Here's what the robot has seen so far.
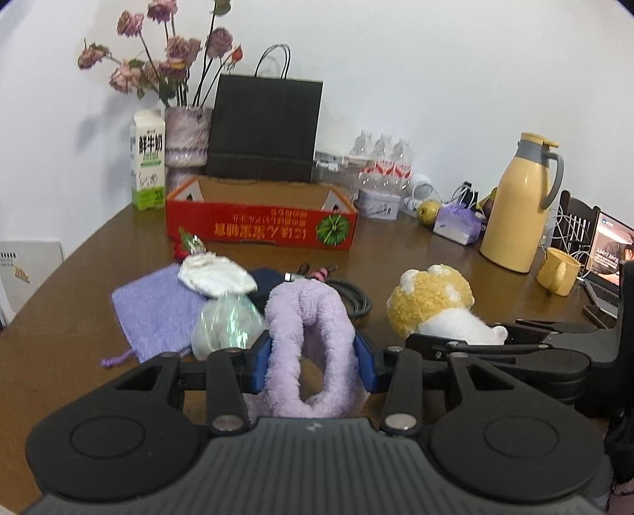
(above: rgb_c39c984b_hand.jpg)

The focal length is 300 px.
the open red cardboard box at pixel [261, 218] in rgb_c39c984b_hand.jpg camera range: 0.469 meters
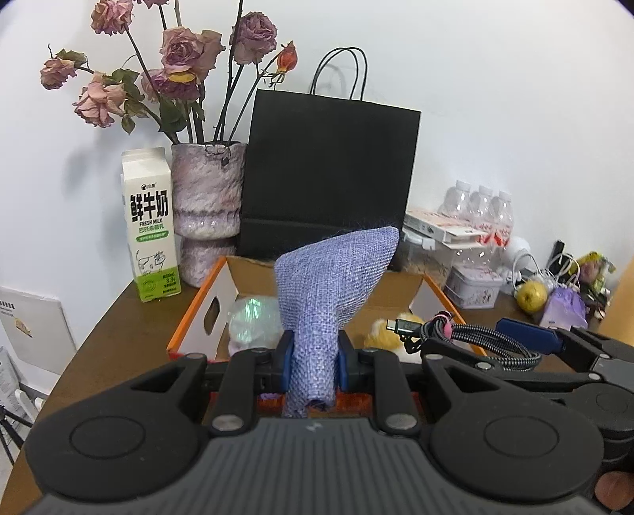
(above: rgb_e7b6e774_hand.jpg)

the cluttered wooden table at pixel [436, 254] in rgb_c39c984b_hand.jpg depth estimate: 0.572 meters
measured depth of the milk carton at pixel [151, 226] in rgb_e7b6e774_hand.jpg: 0.380 meters
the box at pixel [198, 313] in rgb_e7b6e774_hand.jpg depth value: 0.312 meters
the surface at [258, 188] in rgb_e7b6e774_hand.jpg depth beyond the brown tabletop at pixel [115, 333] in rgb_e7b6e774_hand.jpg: 0.091 meters
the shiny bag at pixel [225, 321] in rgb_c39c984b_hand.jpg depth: 0.220 meters
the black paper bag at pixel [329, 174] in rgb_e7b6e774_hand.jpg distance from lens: 0.423 meters
